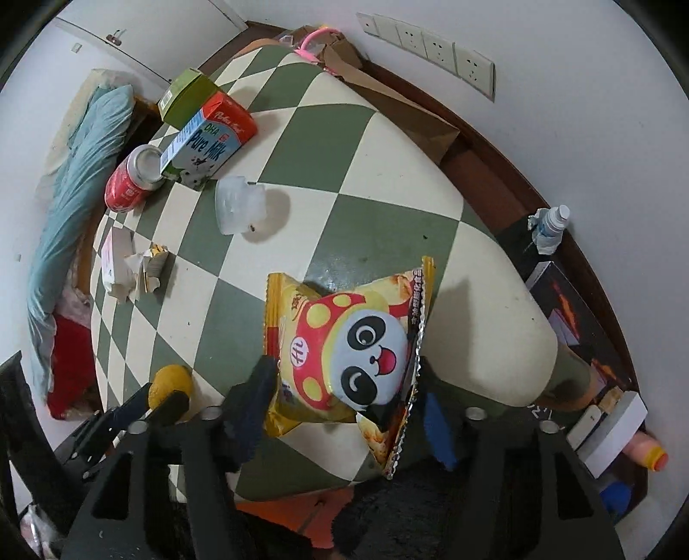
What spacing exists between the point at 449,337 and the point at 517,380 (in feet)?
0.143

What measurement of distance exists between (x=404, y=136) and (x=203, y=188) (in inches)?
7.26

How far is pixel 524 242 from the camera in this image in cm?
45.9

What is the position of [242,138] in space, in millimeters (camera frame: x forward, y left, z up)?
(195, 89, 136)

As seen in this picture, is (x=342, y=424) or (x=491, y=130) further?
(x=491, y=130)

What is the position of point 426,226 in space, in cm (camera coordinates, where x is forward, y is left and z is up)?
(13.3, -4.4, 3.5)

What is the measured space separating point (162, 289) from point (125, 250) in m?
0.121

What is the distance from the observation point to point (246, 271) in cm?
17.5

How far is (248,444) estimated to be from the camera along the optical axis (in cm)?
7.6

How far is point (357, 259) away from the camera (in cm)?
14.5

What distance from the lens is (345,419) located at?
104mm

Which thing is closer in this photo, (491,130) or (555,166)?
(555,166)

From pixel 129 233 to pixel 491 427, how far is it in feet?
1.424

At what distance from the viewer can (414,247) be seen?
13.4 cm

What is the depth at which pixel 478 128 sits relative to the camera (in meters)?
0.448

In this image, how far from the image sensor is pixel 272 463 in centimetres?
14.6

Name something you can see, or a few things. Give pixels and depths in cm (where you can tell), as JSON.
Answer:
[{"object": "yellow panda snack bag", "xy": [345, 358], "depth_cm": 9.1}, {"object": "small bottle", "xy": [551, 222], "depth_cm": 34.2}, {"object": "brown paper bag", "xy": [388, 95], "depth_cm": 38.4}, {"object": "dark case", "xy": [577, 319]}]

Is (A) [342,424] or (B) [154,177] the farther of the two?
(B) [154,177]
